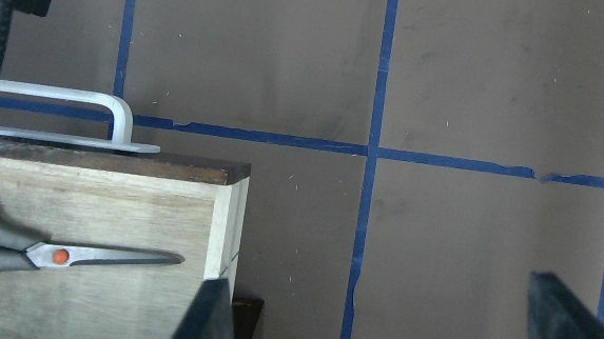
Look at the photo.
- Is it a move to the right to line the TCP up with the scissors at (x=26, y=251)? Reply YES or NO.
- NO
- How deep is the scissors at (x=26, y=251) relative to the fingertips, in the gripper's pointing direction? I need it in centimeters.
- Approximately 16.4 centimeters.
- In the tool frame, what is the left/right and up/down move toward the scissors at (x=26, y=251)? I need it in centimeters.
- Left by 22.6 centimeters, down by 5.7 centimeters.
